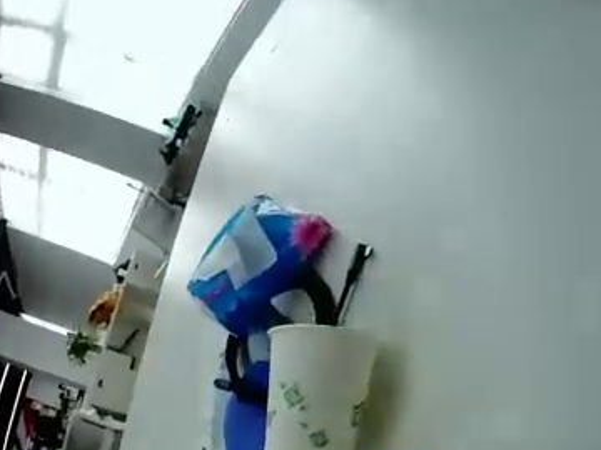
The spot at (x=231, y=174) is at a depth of 837 millimetres.
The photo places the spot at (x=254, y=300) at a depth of 315 millimetres.
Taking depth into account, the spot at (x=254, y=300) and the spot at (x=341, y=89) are 336 millimetres apart.
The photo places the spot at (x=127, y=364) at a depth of 2801 millimetres.
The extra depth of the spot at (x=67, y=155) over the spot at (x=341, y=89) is 2533 millimetres.
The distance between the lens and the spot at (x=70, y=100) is 2502 millimetres.
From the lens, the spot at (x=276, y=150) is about 615 millimetres away.
